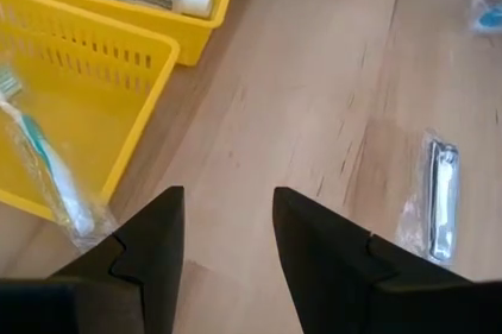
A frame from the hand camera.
Suppose you trimmed away the left half of the picture. Would most of the toothbrush at (x=43, y=153) remain?

no

Which side should I shove the toothbrush at (x=43, y=153) from, right or left, so it slides out of the frame across the closer side edge?

right

